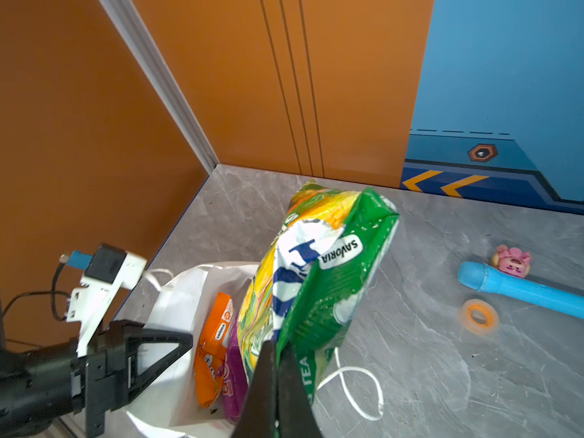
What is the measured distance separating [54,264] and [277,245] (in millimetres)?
658

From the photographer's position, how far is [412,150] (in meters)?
0.56

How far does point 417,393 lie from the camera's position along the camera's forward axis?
1.369 ft

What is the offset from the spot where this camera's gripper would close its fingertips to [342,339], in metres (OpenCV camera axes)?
(0.028, -0.002, 0.009)

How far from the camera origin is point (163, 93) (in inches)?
25.65

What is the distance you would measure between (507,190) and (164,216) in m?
0.87

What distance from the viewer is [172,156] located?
2.374ft

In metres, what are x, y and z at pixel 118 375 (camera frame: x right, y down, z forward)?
(-0.160, 0.135, 0.219)

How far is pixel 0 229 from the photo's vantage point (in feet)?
1.37

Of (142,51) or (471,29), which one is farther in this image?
(142,51)

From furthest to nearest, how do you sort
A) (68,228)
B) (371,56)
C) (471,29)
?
(68,228) > (371,56) > (471,29)

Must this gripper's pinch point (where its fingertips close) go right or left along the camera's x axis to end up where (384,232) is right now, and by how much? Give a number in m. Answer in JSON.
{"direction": "right", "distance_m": 0.042}

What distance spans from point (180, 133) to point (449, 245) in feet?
2.50

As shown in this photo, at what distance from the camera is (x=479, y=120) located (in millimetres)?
468

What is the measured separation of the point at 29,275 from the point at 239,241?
0.44 metres

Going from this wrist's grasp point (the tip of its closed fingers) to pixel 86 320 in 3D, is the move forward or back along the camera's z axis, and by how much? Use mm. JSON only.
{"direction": "forward", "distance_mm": 131}

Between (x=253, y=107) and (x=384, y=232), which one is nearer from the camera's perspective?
(x=384, y=232)

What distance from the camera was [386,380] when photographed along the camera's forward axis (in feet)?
1.42

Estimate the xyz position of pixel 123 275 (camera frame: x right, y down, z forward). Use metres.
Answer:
(-0.169, 0.053, 0.237)

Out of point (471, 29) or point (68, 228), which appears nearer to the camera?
point (471, 29)

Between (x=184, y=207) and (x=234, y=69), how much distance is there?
0.44 meters

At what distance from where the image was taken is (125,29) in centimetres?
53.3

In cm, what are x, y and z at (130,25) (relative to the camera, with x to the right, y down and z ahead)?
(-37.5, -42.0, 53.3)

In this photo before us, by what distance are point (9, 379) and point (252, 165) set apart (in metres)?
0.70

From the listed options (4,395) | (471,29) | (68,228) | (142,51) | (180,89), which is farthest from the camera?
(180,89)

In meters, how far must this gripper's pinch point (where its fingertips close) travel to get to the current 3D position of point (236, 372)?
0.29

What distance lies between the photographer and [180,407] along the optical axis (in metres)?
0.28
